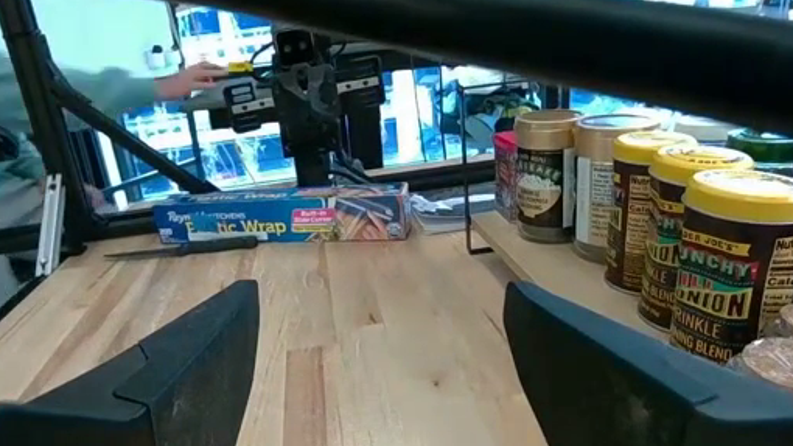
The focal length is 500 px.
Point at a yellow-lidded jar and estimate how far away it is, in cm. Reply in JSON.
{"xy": [636, 145], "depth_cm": 33.2}
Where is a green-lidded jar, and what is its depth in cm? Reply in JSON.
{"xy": [772, 149], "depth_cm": 30.3}
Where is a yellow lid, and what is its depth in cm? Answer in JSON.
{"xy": [748, 196], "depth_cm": 22.7}
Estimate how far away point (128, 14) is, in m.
2.551
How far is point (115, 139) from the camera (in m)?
0.732
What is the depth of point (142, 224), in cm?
75.7
